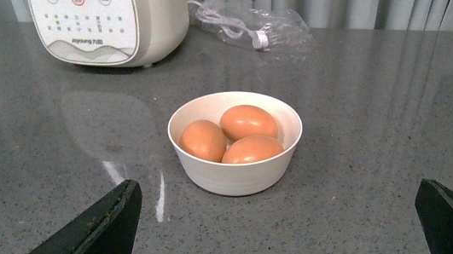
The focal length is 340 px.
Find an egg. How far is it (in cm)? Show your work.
Position in the image: (203, 141)
Opposite edges: (183, 131), (225, 147)
Apparent span = sqrt((225 - 183)^2 + (147 - 131)^2) = 45 px
True span: about 4.1 cm
Depth = focal length * true span / apparent span = 340 * 4.1 / 45 = 31.0 cm
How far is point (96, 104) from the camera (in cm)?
42.8
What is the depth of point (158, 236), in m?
0.25
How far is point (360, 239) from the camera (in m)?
0.25
